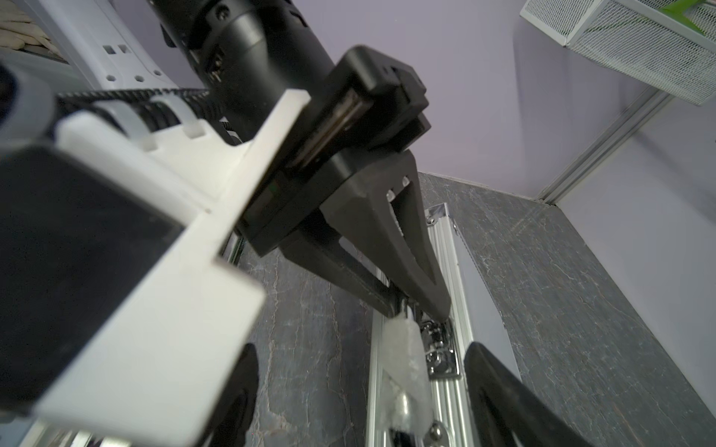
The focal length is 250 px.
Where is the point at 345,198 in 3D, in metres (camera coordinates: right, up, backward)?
(-0.005, 0.006, -0.088)

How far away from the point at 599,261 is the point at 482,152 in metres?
0.341

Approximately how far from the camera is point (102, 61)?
0.693ft

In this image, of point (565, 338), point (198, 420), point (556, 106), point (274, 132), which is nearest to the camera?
point (198, 420)

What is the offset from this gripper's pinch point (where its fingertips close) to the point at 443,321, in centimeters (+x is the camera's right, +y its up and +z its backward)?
(3.9, 0.5, -2.1)

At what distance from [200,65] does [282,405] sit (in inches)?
10.21

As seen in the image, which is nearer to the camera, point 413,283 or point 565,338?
point 413,283

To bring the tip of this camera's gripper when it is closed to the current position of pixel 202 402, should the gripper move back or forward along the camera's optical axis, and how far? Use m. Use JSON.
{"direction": "back", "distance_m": 0.056}

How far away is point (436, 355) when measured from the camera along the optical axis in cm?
10.9

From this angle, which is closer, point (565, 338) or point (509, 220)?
point (565, 338)

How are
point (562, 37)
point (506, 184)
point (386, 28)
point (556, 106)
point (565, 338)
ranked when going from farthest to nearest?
point (506, 184), point (556, 106), point (386, 28), point (565, 338), point (562, 37)

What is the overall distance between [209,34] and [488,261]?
46.9 centimetres

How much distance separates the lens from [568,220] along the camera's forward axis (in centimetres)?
62.4

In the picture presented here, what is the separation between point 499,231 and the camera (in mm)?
510

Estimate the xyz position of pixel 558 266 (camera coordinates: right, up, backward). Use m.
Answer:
(0.392, -0.089, -0.492)

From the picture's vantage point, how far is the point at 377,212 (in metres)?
0.093

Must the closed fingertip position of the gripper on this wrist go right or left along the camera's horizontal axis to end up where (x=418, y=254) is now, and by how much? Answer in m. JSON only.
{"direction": "right", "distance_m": 0.030}

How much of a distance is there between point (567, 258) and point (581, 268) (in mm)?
30

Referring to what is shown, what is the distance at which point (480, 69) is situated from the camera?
49.5cm

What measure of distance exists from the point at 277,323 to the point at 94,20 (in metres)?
0.319

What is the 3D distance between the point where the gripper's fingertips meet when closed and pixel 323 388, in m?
0.196

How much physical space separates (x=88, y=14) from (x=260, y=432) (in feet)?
1.249

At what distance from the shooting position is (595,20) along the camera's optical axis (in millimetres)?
304

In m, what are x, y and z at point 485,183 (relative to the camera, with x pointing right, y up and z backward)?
(0.335, 0.083, -0.664)

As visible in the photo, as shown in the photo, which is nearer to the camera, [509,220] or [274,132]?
[274,132]

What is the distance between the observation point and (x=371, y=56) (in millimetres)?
77

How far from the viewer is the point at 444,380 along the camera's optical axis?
0.102 meters
